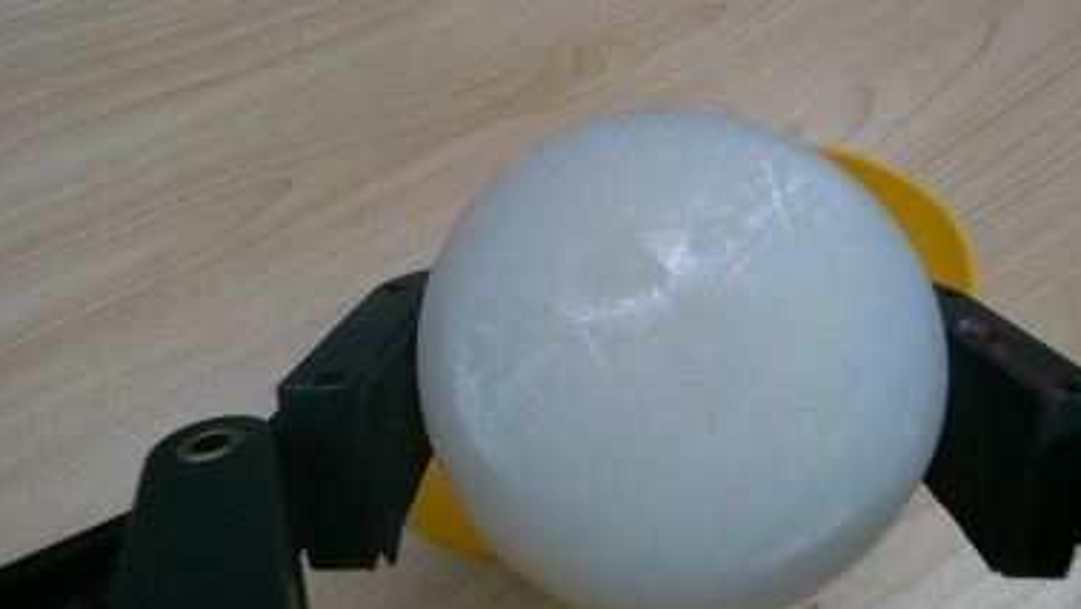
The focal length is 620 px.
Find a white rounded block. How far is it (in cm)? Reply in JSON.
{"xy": [682, 344], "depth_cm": 6.9}
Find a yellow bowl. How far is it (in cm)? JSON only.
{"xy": [919, 210], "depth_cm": 13.5}
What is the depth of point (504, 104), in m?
0.206
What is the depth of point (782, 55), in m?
0.221
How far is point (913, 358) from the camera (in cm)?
7.1
